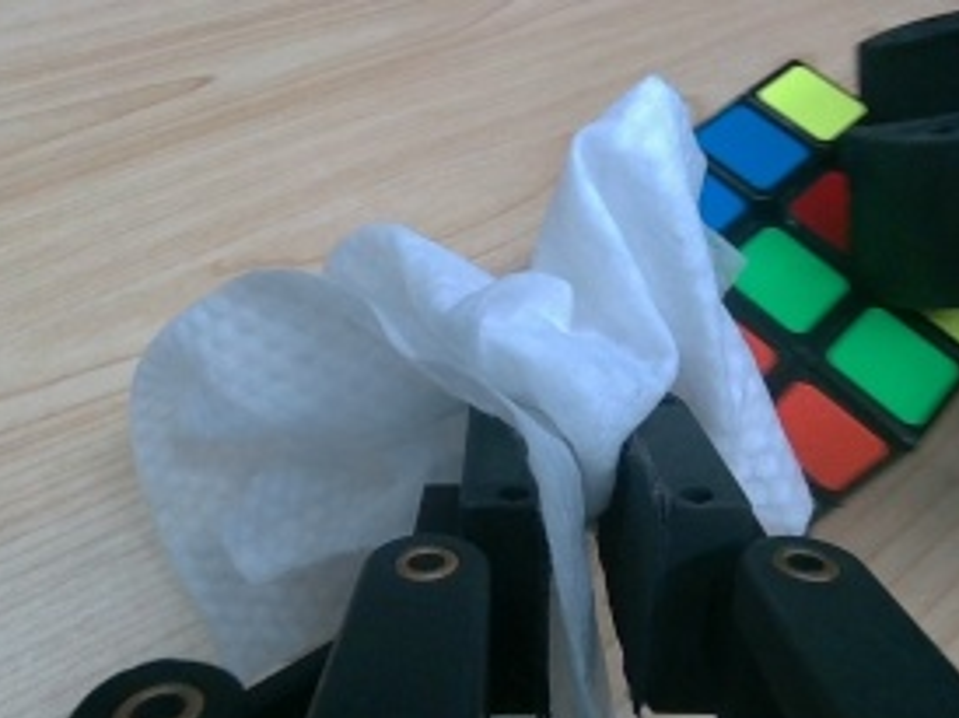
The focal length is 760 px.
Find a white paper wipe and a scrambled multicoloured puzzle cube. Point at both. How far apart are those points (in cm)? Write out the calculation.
White paper wipe: pixel (313, 376), depth ≈ 9.5 cm
Scrambled multicoloured puzzle cube: pixel (869, 362), depth ≈ 10.7 cm
Difference in the image plane ≈ 7.5 cm
Depth difference = 10.7 − 9.5 = 1.2 cm
Total distance = √(difference in the image plane² + depth difference²) = √(7.5² + 1.2²) = 7.6 cm
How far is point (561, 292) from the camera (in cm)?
8.4
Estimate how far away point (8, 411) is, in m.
0.139
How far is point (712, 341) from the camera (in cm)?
8.5
